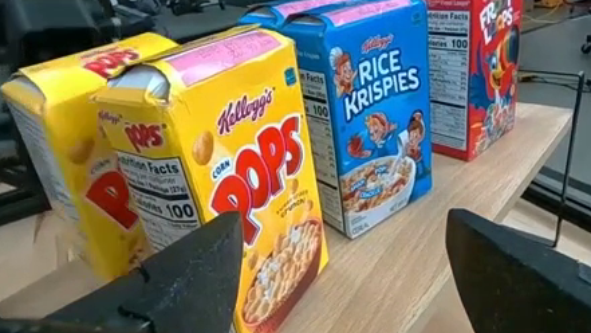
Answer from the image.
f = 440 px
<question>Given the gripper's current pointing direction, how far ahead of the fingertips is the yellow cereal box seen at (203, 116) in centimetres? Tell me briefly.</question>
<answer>The yellow cereal box seen at (203, 116) is 6.2 cm ahead.</answer>
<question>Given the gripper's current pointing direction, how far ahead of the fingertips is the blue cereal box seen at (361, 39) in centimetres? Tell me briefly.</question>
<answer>The blue cereal box seen at (361, 39) is 15.1 cm ahead.</answer>
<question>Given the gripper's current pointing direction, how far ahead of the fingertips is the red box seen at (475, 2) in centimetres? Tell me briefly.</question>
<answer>The red box seen at (475, 2) is 21.9 cm ahead.</answer>
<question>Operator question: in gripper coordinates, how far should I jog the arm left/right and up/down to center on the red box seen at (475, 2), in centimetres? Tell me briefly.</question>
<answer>It's 10.1 cm to the right and 4.7 cm up.</answer>
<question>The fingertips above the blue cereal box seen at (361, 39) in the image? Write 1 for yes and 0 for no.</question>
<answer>0.</answer>
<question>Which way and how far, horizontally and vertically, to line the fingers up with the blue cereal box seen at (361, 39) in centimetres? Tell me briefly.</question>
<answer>It needs 1.7 cm to the right and 2.9 cm up.</answer>
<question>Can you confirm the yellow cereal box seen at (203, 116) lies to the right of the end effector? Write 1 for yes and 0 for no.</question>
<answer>0</answer>
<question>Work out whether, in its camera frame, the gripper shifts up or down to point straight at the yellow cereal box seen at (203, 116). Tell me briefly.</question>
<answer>Up, in the image.</answer>
